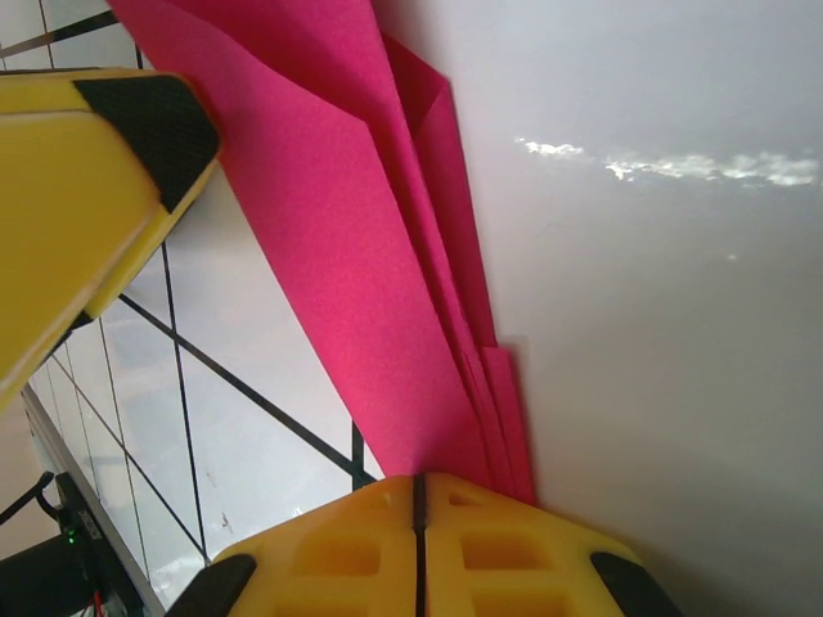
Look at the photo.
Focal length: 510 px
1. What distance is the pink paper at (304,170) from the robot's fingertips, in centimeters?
6cm
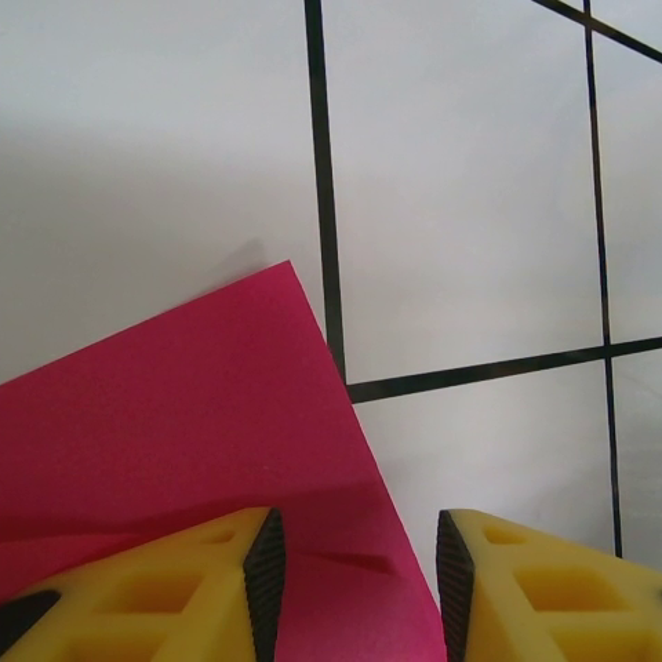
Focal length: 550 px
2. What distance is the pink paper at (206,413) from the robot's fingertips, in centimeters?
3cm
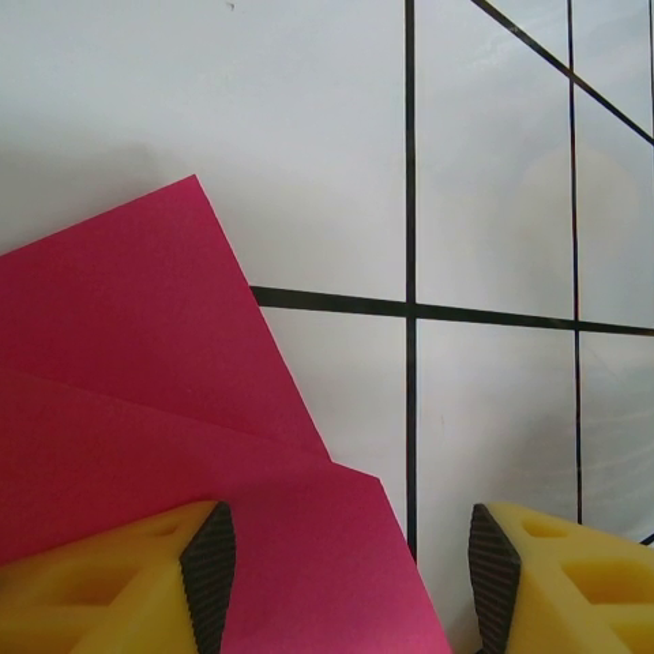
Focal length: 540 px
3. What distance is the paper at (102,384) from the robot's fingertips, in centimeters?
5cm
